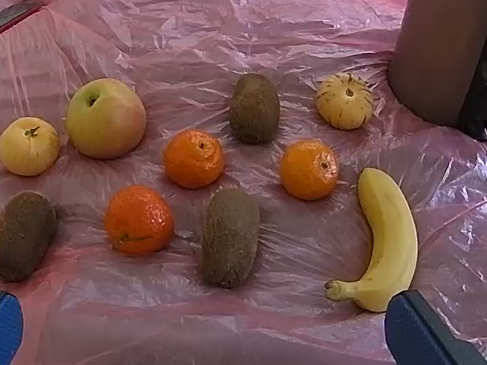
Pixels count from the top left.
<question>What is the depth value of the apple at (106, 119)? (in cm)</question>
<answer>roughly 33.3 cm</answer>
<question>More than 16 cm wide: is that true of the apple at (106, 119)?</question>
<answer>no</answer>
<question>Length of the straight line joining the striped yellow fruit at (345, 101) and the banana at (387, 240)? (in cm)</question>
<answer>roughly 14.1 cm</answer>
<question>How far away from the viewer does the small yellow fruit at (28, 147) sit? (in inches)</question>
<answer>roughly 13.0 in</answer>
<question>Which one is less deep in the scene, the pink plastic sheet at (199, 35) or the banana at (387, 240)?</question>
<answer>the banana</answer>
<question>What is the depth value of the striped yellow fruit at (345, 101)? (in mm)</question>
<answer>roughly 356 mm</answer>
